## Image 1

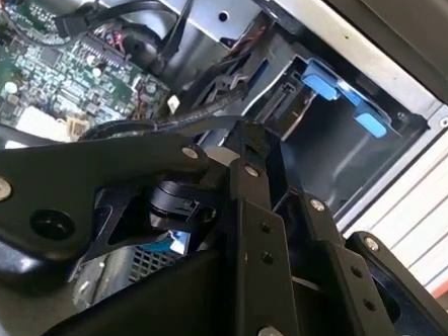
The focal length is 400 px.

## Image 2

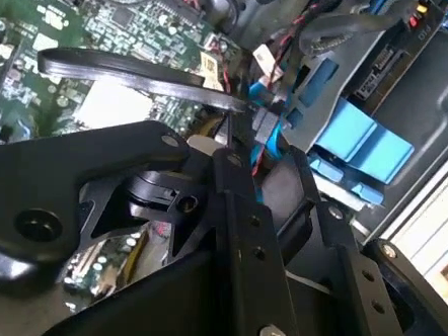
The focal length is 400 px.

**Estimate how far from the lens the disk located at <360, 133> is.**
8.0in

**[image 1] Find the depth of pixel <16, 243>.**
2.5in

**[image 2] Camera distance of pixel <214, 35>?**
11.9in

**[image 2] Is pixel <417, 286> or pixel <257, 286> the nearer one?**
pixel <257, 286>

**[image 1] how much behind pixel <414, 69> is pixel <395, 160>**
1.1in

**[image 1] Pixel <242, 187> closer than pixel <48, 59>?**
yes

